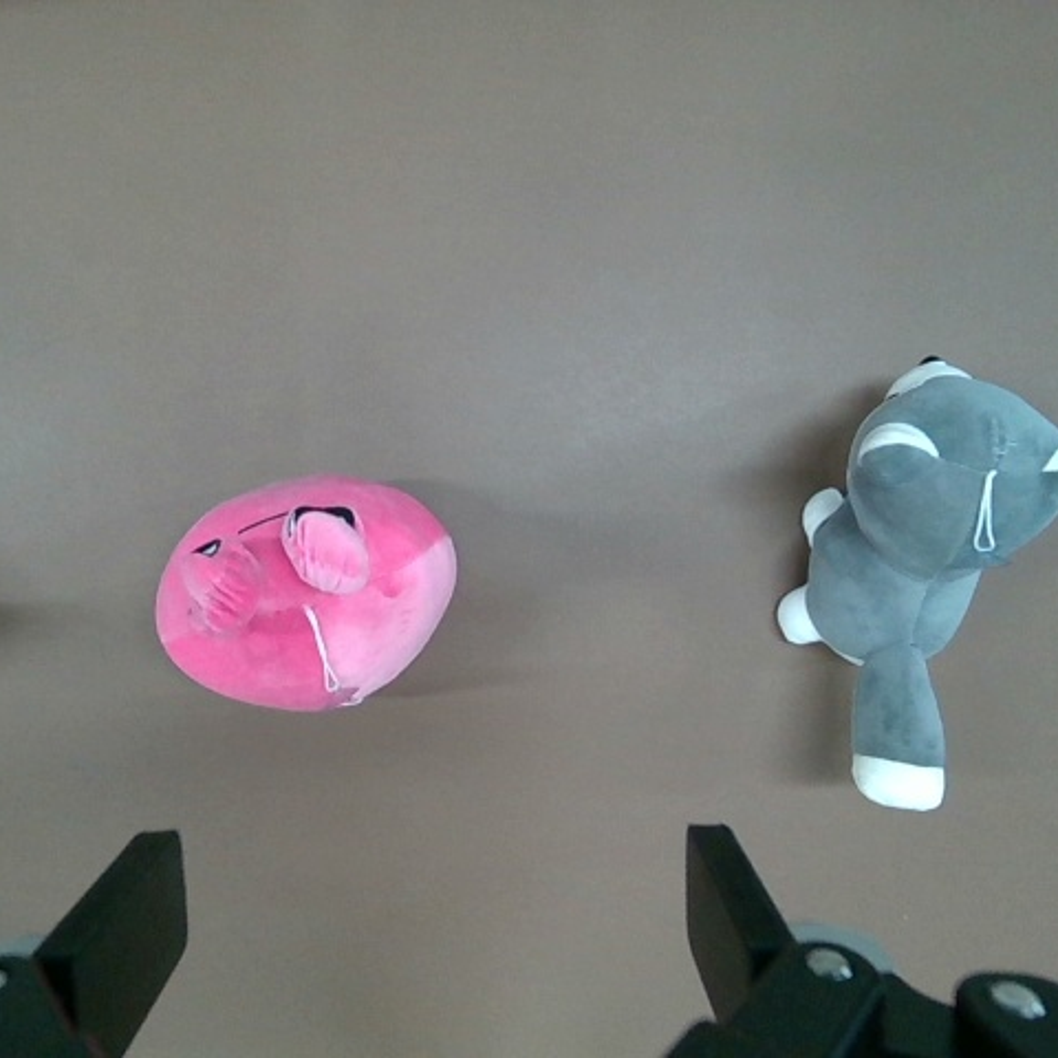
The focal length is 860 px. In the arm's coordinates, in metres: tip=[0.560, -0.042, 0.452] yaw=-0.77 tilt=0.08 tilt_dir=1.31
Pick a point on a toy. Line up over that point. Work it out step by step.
Toy: pixel (959, 472)
Spot straight below the gripper: (497, 585)
Offset right in the picture ≈ 0.255 m
Offset up in the picture ≈ 0.075 m
Picture right, in the arm's axes = (cos(yaw), sin(yaw)) = (cos(-0.77), sin(-0.77)) = (0.718, -0.696)
Picture up, in the arm's axes = (-sin(yaw), cos(yaw)) = (0.696, 0.718)
Move = offset right × picture right + offset up × picture up = 0.255 × (0.718, -0.696) + 0.075 × (0.696, 0.718) = (0.235, -0.124) m
Goal = tip + move = (0.560, -0.042) + (0.235, -0.124) = (0.795, -0.166) m
Distance to move = √(0.235² + (-0.124)²) = 0.266 m
Already lined up (within 0.02 m)? 0.266 ≥ 0.02, so no
